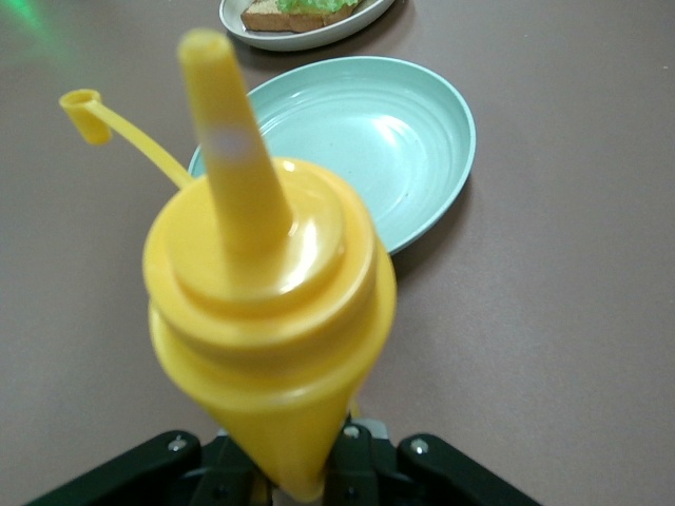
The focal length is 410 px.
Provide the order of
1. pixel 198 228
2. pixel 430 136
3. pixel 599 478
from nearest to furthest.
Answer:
pixel 198 228
pixel 599 478
pixel 430 136

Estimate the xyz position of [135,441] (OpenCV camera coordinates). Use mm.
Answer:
(-113, 103, 223)

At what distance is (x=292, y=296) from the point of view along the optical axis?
2.42 inches

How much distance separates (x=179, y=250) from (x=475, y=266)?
0.198m

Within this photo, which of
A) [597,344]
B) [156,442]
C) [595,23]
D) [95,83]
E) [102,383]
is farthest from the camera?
[95,83]

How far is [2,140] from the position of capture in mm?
429

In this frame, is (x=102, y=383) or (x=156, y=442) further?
(x=102, y=383)

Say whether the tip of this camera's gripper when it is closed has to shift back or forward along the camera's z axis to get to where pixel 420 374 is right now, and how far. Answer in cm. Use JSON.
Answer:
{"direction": "forward", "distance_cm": 4.4}

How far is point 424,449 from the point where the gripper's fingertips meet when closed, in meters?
0.067

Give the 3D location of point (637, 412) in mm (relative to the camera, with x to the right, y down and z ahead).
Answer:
(131, 70, 179)

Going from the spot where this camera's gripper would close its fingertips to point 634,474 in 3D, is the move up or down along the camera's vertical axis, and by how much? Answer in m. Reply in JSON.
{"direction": "down", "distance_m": 0.032}

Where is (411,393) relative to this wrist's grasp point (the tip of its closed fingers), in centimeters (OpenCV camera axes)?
(4.7, 1.0, 4.0)

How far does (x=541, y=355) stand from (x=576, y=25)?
0.919 ft

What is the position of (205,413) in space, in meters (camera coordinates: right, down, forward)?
(-0.074, 0.087, 0.222)

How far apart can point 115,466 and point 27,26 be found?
72.8 cm

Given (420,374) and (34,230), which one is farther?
(34,230)

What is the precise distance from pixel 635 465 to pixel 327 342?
178mm

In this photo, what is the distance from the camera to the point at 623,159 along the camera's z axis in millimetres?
249

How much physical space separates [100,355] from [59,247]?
11.8cm

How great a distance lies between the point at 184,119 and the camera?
0.375m

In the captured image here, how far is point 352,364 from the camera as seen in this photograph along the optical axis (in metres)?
0.071

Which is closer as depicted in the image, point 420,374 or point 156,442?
point 156,442

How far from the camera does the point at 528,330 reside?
0.208m

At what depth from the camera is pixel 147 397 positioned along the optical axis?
23.5 cm

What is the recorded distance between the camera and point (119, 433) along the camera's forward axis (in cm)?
22.7

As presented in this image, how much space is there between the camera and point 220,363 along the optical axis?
6.5 cm

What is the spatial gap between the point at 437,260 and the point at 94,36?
21.43 inches
